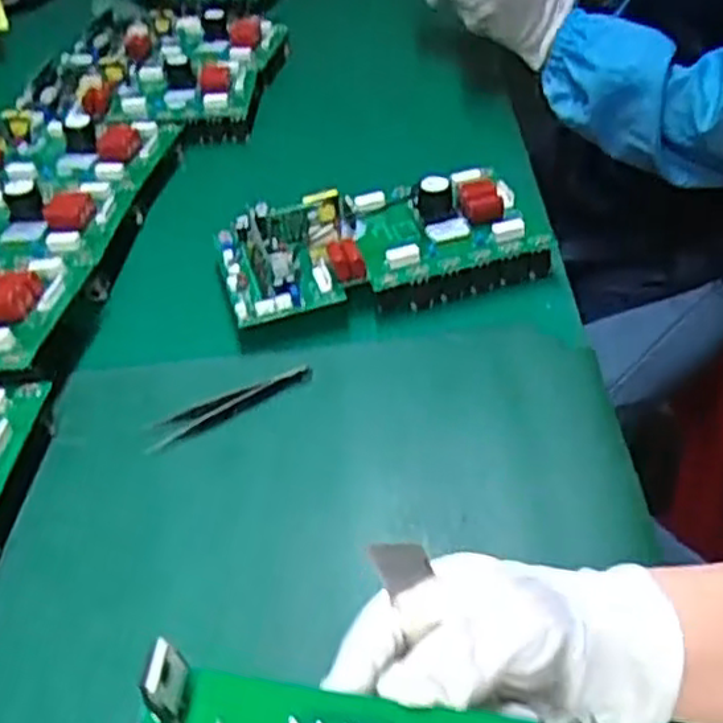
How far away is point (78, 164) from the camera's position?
2.404 feet

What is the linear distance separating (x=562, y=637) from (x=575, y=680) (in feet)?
0.079

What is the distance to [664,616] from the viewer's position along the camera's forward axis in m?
0.321

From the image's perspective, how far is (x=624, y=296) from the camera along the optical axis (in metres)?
0.890

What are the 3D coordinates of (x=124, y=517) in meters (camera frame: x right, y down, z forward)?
(-0.130, 0.086, 0.472)

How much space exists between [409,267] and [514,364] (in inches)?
4.01

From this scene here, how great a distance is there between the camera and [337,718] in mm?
246

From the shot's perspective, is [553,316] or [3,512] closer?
[3,512]

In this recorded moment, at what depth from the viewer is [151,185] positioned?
793 mm

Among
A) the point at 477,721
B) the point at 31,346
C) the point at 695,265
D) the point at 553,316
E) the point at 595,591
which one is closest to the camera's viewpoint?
the point at 477,721

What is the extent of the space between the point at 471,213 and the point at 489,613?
38.5 centimetres

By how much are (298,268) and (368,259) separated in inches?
2.15

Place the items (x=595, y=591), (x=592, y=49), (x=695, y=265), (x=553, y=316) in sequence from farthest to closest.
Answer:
1. (x=695, y=265)
2. (x=592, y=49)
3. (x=553, y=316)
4. (x=595, y=591)

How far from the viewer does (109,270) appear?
2.064 ft

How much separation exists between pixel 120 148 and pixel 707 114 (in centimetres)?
51.5

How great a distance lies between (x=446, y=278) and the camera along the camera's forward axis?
593mm

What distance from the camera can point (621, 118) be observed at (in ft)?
2.599

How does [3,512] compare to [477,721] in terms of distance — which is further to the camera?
[3,512]

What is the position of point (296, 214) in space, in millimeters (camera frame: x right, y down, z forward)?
(-46, -105, 621)

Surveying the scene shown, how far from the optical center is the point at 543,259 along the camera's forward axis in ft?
1.991

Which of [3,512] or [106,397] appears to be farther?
[106,397]

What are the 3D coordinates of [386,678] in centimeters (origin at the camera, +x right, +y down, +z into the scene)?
(0.8, 10.0, 26.2)

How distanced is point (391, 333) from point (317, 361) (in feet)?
0.190
